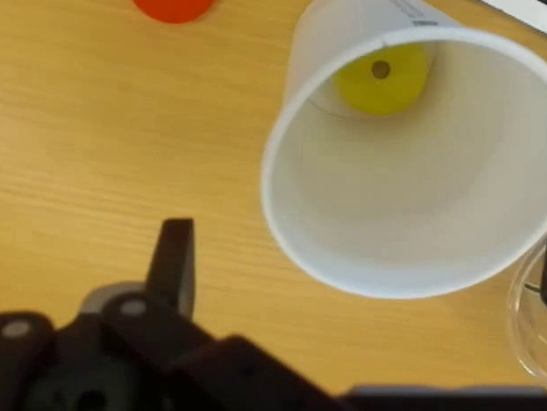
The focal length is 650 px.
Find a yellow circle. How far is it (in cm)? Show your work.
Location: (382, 78)
Edge pixels: (342, 98), (429, 66)
Span in the image = sqrt((429 - 342)**2 + (98 - 66)**2) = 93 px
Actual span ~ 3.8 cm
Depth = focal length * actual span / span in the image = 650 * 3.8 / 93 = 26.6 cm
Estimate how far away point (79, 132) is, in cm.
29.9
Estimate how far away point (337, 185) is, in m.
0.244
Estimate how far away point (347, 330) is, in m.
0.360
